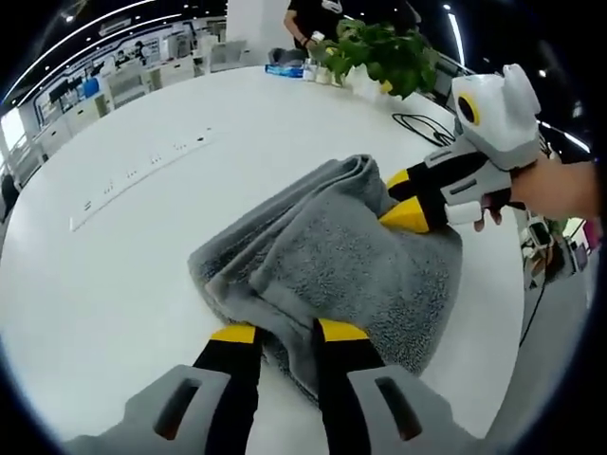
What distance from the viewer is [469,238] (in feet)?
0.71

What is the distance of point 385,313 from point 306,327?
5.4 cm

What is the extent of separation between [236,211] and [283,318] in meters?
0.12

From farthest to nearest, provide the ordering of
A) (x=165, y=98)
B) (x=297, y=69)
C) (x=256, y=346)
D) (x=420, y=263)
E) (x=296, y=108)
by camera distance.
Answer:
1. (x=297, y=69)
2. (x=165, y=98)
3. (x=296, y=108)
4. (x=420, y=263)
5. (x=256, y=346)

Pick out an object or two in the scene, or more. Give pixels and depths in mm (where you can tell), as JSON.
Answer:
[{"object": "black cable", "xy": [422, 128]}, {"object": "blue packet", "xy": [283, 70], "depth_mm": 565}, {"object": "potted plant", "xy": [379, 52]}, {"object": "grey towel", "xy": [341, 256], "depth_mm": 136}, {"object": "large white table", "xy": [114, 256]}]

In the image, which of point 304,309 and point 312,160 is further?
point 312,160

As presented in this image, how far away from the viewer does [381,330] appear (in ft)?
0.35

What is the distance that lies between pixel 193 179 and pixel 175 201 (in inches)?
1.43

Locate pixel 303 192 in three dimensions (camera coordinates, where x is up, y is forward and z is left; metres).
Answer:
(0.031, 0.160, -0.004)

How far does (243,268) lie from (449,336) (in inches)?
7.79

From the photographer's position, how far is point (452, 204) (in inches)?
4.76

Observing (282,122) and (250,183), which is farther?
(282,122)

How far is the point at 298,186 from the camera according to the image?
0.549 ft

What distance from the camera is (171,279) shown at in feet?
0.46

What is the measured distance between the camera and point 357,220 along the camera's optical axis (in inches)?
6.08

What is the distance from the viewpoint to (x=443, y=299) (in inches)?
4.66

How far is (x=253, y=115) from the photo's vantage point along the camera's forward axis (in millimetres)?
324

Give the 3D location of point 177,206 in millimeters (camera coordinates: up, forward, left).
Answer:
(26, 183, 125)
